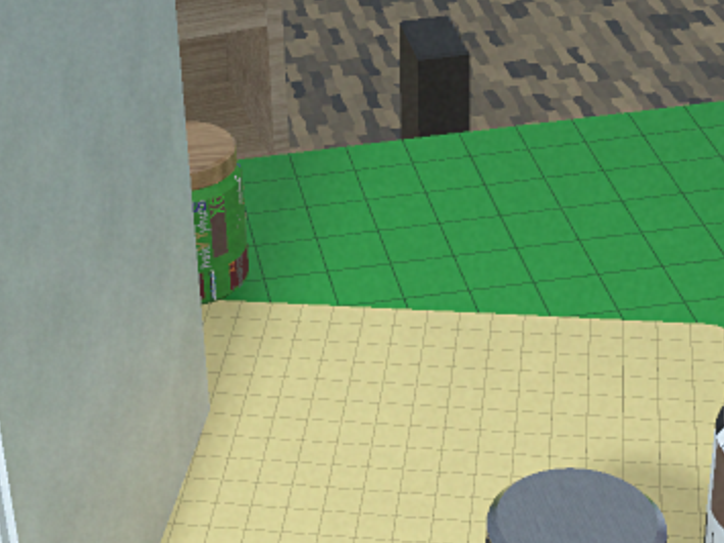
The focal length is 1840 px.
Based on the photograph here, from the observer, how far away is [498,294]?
112.4 cm

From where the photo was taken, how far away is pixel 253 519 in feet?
3.12

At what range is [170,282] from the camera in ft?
3.02

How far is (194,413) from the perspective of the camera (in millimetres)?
993
